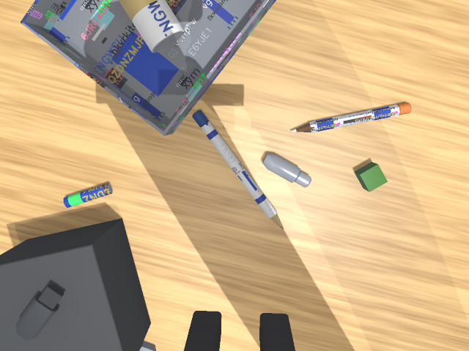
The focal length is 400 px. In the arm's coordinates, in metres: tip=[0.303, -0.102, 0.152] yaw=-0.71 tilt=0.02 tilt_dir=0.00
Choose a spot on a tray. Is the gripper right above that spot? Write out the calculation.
Tray: at (130, 61)
Where the gripper would land: (238, 188)
Error right in the image ≈ -0.099 m
Error up in the image ≈ 0.113 m
Image right, in the arm's axes = (cos(yaw), sin(yaw)) = (cos(-0.71), sin(-0.71)) = (0.758, -0.652)
Image up, in the arm's axes = (-sin(yaw), cos(yaw)) = (0.652, 0.758)
Move = error right · image right + error up · image up = -0.099 · (0.758, -0.652) + 0.113 · (0.652, 0.758) = (-0.001, 0.150) m
New position = tip + move = (0.303, -0.102) + (-0.001, 0.150) = (0.302, 0.048) m
Distance to move = √((-0.001)² + 0.150²) = 0.150 m
Lined up (within 0.02 m)? 0.150 ≥ 0.02, so no
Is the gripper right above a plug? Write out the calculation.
Plug: at (286, 170)
Where the gripper would land: (238, 188)
Error right in the image ≈ 0.041 m
Error up in the image ≈ 0.020 m
Image right, in the arm's axes = (cos(yaw), sin(yaw)) = (cos(-0.71), sin(-0.71)) = (0.758, -0.652)
Image up, in the arm's axes = (-sin(yaw), cos(yaw)) = (0.652, 0.758)
Move = error right · image right + error up · image up = 0.041 · (0.758, -0.652) + 0.020 · (0.652, 0.758) = (0.044, -0.012) m
New position = tip + move = (0.303, -0.102) + (0.044, -0.012) = (0.347, -0.114) m
Distance to move = √(0.044² + (-0.012)²) = 0.046 m
Lined up (within 0.02 m)? 0.046 ≥ 0.02, so no
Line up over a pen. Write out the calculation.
Pen: at (237, 167)
Where the gripper would land: (238, 188)
Error right in the image ≈ -0.002 m
Error up in the image ≈ 0.021 m
Image right, in the arm's axes = (cos(yaw), sin(yaw)) = (cos(-0.71), sin(-0.71)) = (0.758, -0.652)
Image up, in the arm's axes = (-sin(yaw), cos(yaw)) = (0.652, 0.758)
Move = error right · image right + error up · image up = -0.002 · (0.758, -0.652) + 0.021 · (0.652, 0.758) = (0.012, 0.017) m
New position = tip + move = (0.303, -0.102) + (0.012, 0.017) = (0.315, -0.085) m
Distance to move = √(0.012² + 0.017²) = 0.021 m
Already lined up (within 0.02 m)? 0.021 ≥ 0.02, so no
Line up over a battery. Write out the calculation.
Battery: at (88, 195)
Where the gripper would land: (238, 188)
Error right in the image ≈ -0.138 m
Error up in the image ≈ -0.008 m
Image right, in the arm's axes = (cos(yaw), sin(yaw)) = (cos(-0.71), sin(-0.71)) = (0.758, -0.652)
Image up, in the arm's axes = (-sin(yaw), cos(yaw)) = (0.652, 0.758)
Move = error right · image right + error up · image up = -0.138 · (0.758, -0.652) + (-0.008) · (0.652, 0.758) = (-0.110, 0.084) m
New position = tip + move = (0.303, -0.102) + (-0.110, 0.084) = (0.193, -0.018) m
Distance to move = √((-0.110)² + 0.084²) = 0.138 m
Already lined up (within 0.02 m)? 0.138 ≥ 0.02, so no
